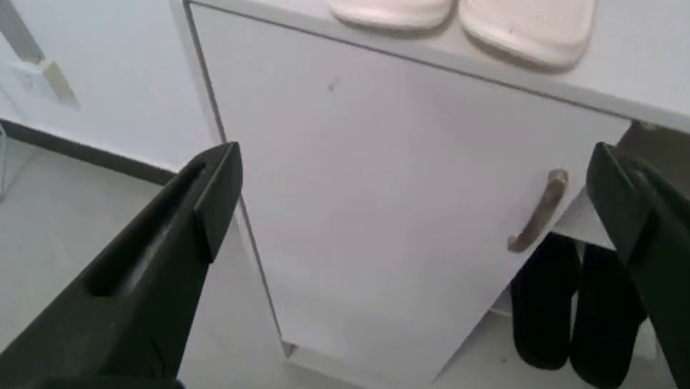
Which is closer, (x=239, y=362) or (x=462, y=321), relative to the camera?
(x=462, y=321)

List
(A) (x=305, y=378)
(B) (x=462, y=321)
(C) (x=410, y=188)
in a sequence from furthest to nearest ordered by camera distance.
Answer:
1. (A) (x=305, y=378)
2. (B) (x=462, y=321)
3. (C) (x=410, y=188)

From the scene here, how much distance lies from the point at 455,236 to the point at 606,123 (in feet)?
0.611

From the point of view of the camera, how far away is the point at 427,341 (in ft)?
2.287

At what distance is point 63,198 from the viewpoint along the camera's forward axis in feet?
4.062

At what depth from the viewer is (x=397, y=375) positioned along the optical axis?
903mm

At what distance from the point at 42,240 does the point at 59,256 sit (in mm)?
66

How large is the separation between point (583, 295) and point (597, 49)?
1.690 feet

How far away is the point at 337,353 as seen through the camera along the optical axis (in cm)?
87.8

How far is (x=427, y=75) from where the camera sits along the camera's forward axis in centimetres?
28.9

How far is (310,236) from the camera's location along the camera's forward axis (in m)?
0.521

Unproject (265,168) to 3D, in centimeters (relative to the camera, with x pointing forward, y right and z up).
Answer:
(43.3, -7.1, 2.4)

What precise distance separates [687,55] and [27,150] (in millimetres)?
1473

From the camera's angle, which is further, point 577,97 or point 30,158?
point 30,158

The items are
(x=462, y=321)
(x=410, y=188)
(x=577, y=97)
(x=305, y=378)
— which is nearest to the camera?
(x=577, y=97)

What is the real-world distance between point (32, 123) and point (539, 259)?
1231 millimetres

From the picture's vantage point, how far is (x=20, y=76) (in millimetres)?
1024

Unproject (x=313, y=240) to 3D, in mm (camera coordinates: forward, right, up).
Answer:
(528, -33, -51)

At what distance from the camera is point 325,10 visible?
0.292 metres

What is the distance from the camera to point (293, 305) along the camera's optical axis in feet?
2.394

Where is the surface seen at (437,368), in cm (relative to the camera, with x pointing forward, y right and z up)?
(79.7, 16.0, -29.6)

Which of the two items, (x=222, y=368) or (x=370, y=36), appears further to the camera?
(x=222, y=368)

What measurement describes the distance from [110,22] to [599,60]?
818 millimetres
